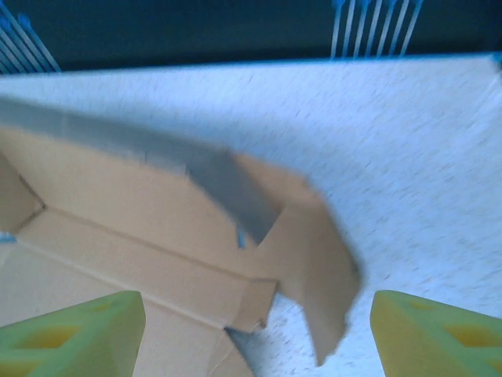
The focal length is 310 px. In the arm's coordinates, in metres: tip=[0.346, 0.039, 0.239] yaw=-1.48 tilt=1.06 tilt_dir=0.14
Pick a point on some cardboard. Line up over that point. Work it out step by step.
Cardboard: at (112, 210)
Where the gripper would land: (278, 367)
Error right in the image: about -0.159 m
Error up in the image: about 0.134 m
Image right, in the arm's axes = (cos(yaw), sin(yaw)) = (cos(-1.48), sin(-1.48)) = (0.091, -0.996)
Image up, in the arm's axes = (-sin(yaw), cos(yaw)) = (0.996, 0.091)
Move = error right * image right + error up * image up = -0.159 * (0.091, -0.996) + 0.134 * (0.996, 0.091) = (0.119, 0.171) m
Goal = tip + move = (0.346, 0.039) + (0.119, 0.171) = (0.465, 0.210) m
Distance to move = sqrt(0.119^2 + 0.171^2) = 0.208 m
Lined up to begin with (within 0.02 m)? 0.208 >= 0.02, so no
